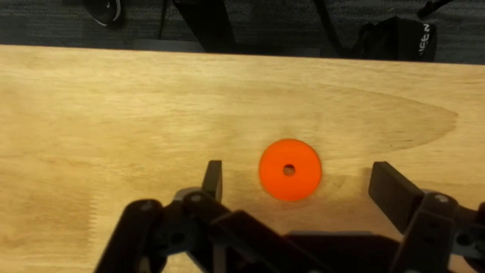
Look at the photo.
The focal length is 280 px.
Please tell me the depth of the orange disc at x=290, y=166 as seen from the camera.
16.9 centimeters

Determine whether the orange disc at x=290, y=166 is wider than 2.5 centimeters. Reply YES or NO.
YES

